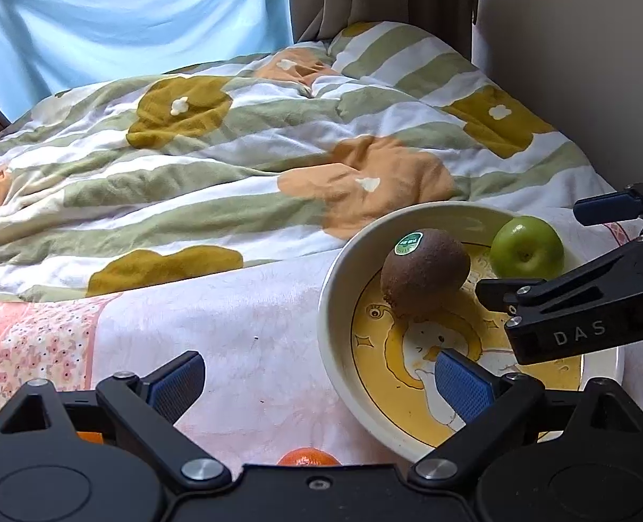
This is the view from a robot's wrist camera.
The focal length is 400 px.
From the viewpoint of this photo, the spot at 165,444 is 6.7 centimetres away.
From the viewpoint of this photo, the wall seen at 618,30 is 58.5 centimetres away.
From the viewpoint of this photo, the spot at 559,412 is 8.3 centimetres away.
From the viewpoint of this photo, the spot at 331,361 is 20.8 centimetres away.
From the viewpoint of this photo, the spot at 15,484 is 4.4 centimetres away.
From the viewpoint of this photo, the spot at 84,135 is 80.9 centimetres away.
